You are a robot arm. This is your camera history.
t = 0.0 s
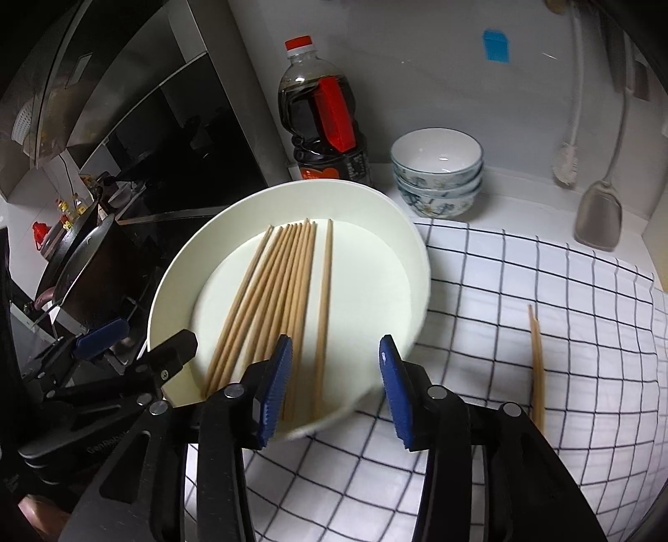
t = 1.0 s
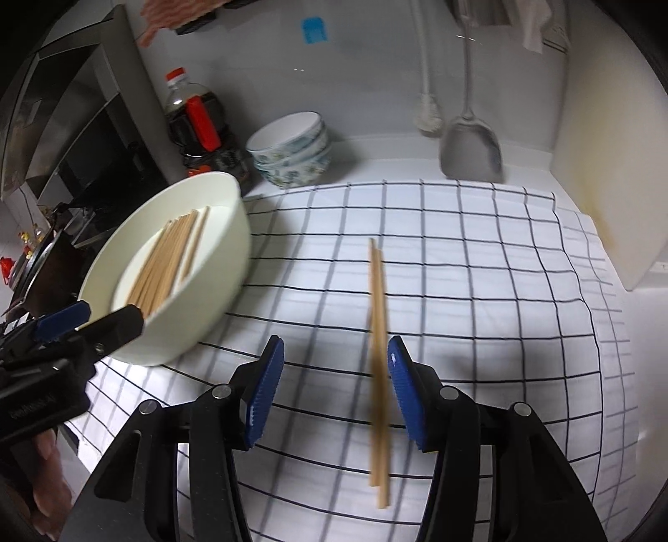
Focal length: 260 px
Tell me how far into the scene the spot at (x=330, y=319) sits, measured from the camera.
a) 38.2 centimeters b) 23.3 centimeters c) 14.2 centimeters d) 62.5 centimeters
b
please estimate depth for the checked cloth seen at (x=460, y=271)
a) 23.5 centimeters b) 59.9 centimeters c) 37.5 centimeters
a
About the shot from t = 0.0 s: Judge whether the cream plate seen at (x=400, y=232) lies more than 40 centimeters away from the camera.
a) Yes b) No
b
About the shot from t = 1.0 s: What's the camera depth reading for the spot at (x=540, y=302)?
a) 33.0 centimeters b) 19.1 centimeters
b
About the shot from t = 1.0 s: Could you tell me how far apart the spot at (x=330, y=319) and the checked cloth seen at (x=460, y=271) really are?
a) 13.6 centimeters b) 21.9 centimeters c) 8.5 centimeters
a
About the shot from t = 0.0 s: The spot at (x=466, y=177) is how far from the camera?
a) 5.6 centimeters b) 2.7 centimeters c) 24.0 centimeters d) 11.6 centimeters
c
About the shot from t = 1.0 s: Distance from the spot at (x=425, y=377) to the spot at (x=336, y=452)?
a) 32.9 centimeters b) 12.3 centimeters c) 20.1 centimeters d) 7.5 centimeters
b
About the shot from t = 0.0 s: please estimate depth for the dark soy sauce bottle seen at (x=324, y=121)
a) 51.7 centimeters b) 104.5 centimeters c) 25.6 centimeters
c
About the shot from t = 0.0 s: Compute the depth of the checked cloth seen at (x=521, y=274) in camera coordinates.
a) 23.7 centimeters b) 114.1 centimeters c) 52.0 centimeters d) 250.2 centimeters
a
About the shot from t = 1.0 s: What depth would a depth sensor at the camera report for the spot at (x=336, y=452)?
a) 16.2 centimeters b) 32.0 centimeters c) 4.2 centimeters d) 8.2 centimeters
a
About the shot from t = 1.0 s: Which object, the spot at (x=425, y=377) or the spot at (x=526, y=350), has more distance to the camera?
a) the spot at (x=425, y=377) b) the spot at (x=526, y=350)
b
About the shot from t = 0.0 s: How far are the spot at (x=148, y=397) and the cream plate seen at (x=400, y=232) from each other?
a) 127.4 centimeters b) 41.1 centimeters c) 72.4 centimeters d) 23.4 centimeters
d
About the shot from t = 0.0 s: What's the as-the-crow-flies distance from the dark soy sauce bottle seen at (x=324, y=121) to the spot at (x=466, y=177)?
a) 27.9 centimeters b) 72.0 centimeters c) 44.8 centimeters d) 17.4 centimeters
d
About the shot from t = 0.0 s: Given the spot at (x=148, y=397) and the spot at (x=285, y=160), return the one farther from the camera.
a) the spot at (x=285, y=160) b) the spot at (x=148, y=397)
a
